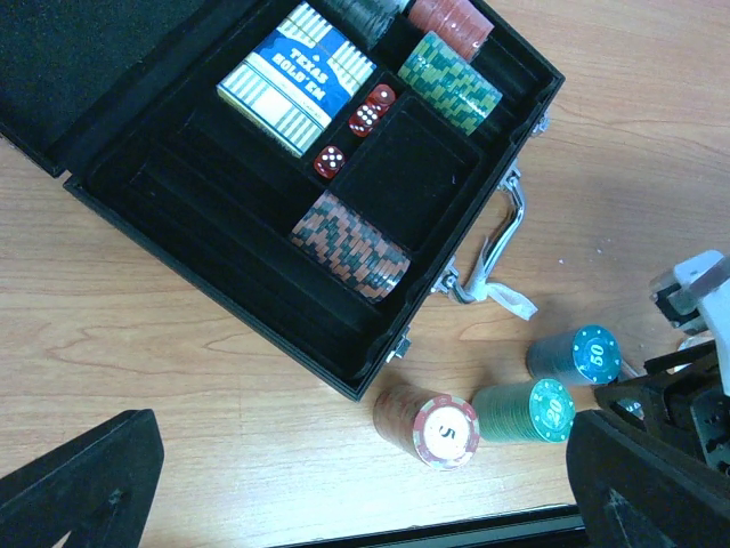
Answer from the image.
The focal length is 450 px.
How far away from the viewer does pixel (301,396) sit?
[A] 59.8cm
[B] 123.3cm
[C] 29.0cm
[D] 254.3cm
C
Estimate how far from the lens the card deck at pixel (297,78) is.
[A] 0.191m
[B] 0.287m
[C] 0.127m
B
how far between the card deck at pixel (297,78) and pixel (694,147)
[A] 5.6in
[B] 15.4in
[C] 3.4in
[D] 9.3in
B
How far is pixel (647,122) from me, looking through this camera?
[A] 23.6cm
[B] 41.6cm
B
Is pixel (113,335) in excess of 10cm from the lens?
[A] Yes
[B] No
A
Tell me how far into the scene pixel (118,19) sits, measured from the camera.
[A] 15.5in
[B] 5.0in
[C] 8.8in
C
